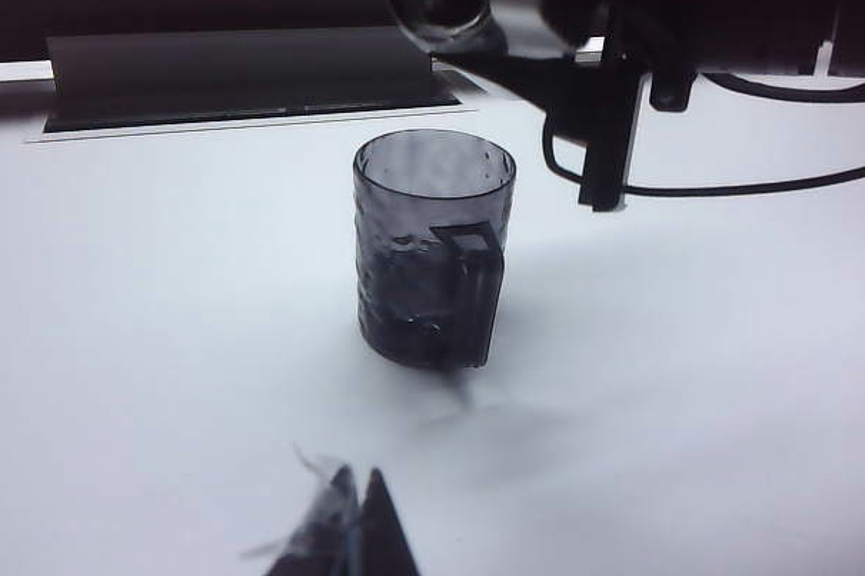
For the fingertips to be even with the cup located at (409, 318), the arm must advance 18.4 cm.
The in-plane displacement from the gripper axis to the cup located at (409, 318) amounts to 0.3 cm to the right and 10.4 cm down.
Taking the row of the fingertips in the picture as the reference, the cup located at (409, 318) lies above it.
